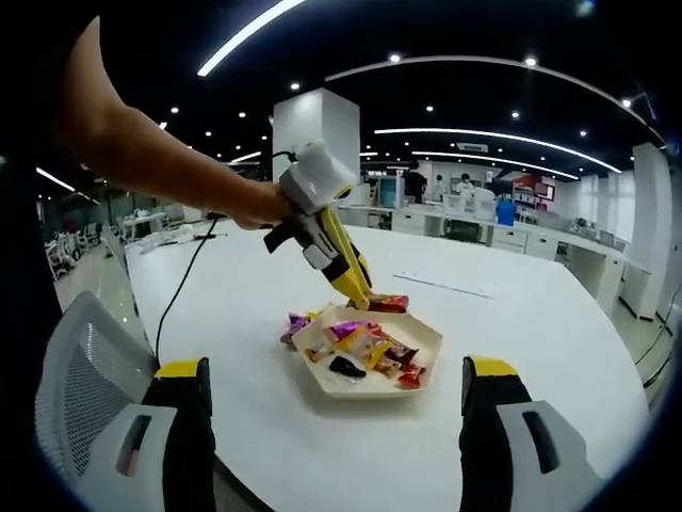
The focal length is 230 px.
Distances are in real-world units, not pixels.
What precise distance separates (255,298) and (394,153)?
5.956 m

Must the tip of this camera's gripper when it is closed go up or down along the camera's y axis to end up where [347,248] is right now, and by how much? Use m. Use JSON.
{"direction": "up", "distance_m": 0.071}

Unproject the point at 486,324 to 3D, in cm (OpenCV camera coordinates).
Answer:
(29.7, 12.9, 36.3)

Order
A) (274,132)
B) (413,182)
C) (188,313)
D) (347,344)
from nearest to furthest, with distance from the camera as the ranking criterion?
(347,344)
(188,313)
(274,132)
(413,182)

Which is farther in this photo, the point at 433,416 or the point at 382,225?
the point at 382,225

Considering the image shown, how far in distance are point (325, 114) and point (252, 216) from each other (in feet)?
9.883

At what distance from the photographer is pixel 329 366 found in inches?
11.13

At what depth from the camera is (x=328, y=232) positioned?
0.281 m

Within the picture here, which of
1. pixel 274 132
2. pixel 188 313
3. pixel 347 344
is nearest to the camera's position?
pixel 347 344

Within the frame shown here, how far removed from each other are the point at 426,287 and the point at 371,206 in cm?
234.1

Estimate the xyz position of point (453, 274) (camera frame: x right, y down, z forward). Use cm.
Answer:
(35.5, 4.5, 62.2)

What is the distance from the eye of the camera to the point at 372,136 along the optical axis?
5.126 meters

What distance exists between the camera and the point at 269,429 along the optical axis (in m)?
0.187

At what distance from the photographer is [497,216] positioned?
2021 millimetres

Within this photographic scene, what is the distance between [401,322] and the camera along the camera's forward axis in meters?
0.370

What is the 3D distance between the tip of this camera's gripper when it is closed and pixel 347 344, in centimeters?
19.8

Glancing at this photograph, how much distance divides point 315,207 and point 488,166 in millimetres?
6904

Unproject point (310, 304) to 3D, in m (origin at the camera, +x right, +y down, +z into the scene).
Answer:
(-0.056, 0.094, 0.468)

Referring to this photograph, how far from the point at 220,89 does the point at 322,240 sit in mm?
3877

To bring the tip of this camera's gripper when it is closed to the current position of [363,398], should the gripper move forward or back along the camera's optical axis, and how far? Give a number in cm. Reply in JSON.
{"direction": "forward", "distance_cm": 9.3}

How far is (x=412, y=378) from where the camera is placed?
0.245 m

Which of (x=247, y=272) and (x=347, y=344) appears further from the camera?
(x=247, y=272)

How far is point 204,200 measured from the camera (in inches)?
9.18

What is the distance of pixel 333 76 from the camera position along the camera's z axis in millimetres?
2346

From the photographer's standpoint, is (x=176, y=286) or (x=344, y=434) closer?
(x=344, y=434)

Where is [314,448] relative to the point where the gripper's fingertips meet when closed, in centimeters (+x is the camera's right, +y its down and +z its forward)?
(-3.4, 13.6, 4.1)

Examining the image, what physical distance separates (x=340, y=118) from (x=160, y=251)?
296.2 cm
